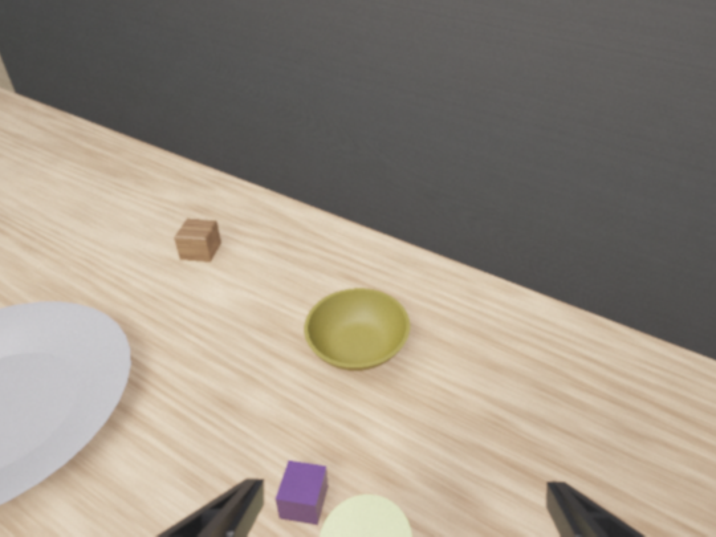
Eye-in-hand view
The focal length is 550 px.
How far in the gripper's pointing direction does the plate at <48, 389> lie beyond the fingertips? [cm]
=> roughly 25.6 cm
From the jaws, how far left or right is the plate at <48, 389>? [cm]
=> 24.5 cm left
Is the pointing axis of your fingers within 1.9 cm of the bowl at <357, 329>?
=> no
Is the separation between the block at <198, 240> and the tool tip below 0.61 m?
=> yes
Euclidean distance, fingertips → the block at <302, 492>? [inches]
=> roughly 8.5 in
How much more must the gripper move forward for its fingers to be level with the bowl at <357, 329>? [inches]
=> roughly 12.2 in
